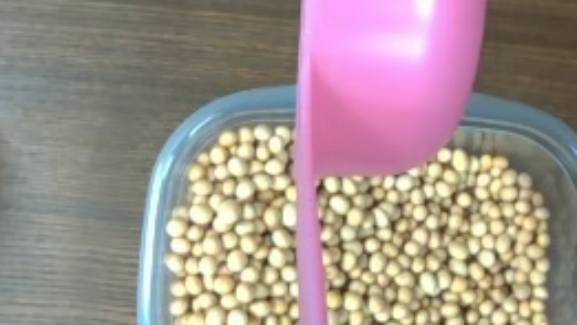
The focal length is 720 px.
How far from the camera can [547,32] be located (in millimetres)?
317

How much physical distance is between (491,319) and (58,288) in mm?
185

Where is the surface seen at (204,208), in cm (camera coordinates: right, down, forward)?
(-2.8, 1.6, 25.0)

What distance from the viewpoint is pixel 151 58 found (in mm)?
332

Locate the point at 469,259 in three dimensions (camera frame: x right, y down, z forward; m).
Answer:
(0.071, 0.037, 0.274)

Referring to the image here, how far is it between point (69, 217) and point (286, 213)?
12.0 cm

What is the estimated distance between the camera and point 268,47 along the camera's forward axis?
0.328m

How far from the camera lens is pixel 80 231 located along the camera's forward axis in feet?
1.061

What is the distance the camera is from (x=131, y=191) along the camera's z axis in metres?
0.324

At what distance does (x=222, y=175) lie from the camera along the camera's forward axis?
0.830 feet

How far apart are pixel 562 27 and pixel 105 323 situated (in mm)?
242

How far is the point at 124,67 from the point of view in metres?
0.332

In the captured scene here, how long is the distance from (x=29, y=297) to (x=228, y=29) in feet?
0.484

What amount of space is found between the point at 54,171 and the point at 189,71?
7.5 cm

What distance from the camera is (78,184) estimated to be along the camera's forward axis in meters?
0.327

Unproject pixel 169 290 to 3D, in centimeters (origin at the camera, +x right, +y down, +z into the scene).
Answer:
(-4.0, 4.3, 24.7)

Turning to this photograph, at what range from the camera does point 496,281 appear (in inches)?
10.79
